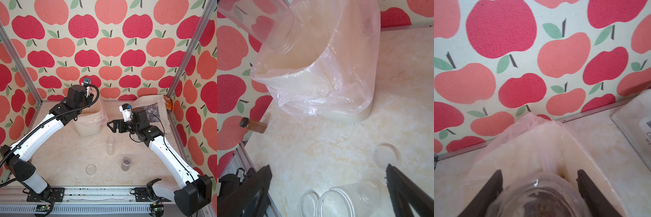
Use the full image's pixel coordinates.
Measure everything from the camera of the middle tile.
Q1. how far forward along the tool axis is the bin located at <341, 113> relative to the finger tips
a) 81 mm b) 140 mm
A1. b

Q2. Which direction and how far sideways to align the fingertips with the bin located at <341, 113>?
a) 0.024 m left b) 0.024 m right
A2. b

